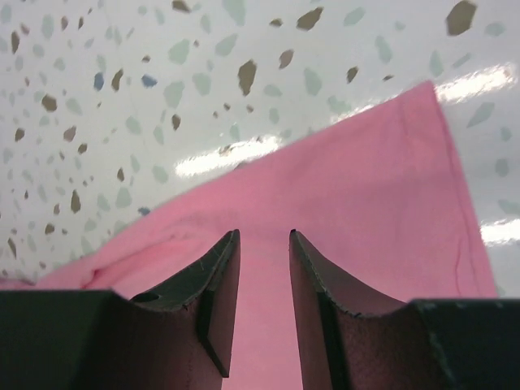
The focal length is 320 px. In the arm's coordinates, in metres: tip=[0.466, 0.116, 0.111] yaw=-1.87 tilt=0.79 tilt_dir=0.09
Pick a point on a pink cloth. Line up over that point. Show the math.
Pink cloth: pixel (372, 187)
Spot straight below the gripper: (312, 203)
Offset right in the picture ≈ 0.043 m
Offset up in the picture ≈ 0.014 m
Picture right, in the arm's axes = (cos(yaw), sin(yaw)) = (cos(-1.87), sin(-1.87)) = (-0.295, -0.956)
Picture up, in the arm's axes = (-sin(yaw), cos(yaw)) = (0.956, -0.295)
Move = offset right × picture right + offset up × picture up = 0.043 × (-0.295, -0.956) + 0.014 × (0.956, -0.295) = (0.001, -0.045) m
Goal = tip + move = (0.466, 0.116) + (0.001, -0.045) = (0.467, 0.071) m
Length of the move = √(0.001² + (-0.045)²) = 0.045 m
Lined up already (within 0.02 m)? 0.045 ≥ 0.02, so no
